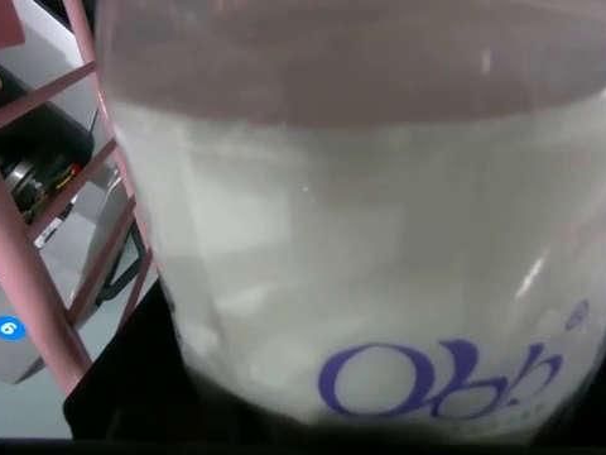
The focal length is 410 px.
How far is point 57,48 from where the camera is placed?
1.610 feet

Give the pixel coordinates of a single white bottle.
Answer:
(404, 253)

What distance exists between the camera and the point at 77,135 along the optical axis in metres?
0.548

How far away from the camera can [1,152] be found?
1.882 ft

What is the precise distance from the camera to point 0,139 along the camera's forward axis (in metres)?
0.560

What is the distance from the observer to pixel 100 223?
587 mm

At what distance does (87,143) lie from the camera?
21.90 inches

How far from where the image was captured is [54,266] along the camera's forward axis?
25.38 inches

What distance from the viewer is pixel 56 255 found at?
0.635 metres
